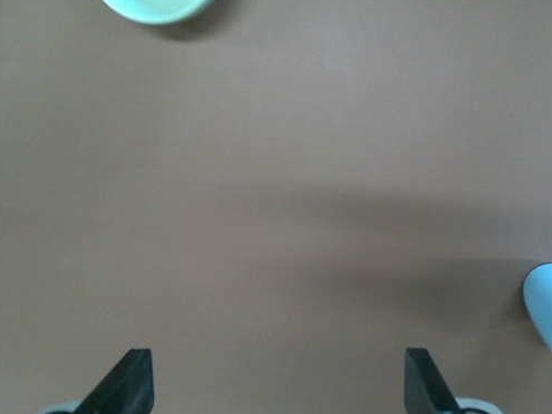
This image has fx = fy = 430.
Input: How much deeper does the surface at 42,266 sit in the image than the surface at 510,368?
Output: 9.2cm
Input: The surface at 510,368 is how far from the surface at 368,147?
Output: 27.5cm
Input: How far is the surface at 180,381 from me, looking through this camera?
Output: 51.9cm
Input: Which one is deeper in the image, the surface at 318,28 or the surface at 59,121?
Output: The surface at 59,121
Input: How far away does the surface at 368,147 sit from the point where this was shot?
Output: 41.9cm
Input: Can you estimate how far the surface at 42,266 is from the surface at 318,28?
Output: 41.5cm
